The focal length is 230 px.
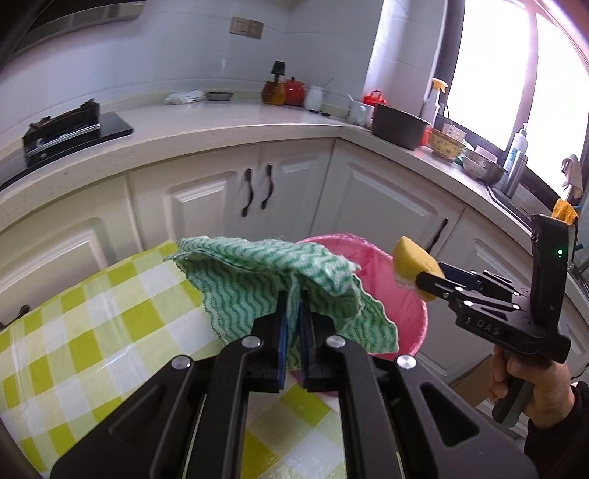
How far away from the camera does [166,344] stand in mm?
245

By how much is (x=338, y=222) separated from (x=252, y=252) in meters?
0.692

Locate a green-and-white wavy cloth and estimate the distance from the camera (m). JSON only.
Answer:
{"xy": [265, 280], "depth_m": 0.137}

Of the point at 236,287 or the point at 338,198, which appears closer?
the point at 236,287

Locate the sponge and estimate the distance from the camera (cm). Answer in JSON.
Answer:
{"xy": [414, 264], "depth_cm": 19.9}

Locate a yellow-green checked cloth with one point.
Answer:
[92,332]

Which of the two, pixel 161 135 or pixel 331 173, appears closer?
pixel 161 135

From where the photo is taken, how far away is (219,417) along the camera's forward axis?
44 millimetres

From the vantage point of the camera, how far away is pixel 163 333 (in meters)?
0.255

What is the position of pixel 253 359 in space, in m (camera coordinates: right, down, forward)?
(-0.014, 0.042, 0.073)

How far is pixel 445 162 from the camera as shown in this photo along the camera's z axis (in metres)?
0.632

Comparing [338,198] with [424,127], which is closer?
[424,127]

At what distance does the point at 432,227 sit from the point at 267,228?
487mm

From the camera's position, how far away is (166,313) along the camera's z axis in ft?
0.922

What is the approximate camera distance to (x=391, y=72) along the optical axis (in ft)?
2.605

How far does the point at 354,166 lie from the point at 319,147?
0.125 meters

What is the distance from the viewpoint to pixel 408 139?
1.788 ft

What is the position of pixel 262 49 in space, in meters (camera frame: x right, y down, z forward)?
(-0.148, -0.920, 0.789)

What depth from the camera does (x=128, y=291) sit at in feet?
0.937

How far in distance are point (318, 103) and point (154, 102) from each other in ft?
2.123
